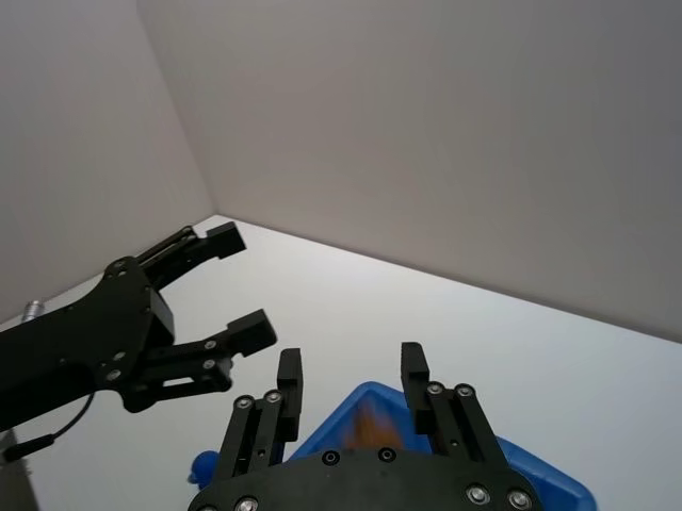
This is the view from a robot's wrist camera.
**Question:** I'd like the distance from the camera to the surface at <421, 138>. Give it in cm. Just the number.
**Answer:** 50.2

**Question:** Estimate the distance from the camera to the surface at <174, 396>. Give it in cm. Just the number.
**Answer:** 18.4

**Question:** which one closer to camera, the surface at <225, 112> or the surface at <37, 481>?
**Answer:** surface at <37, 481>

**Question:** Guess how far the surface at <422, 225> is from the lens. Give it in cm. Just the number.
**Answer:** 56.9

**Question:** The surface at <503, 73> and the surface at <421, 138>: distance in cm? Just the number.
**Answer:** 12.4

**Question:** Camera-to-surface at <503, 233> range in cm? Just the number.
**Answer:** 48.5

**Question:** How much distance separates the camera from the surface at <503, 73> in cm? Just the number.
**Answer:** 39.9

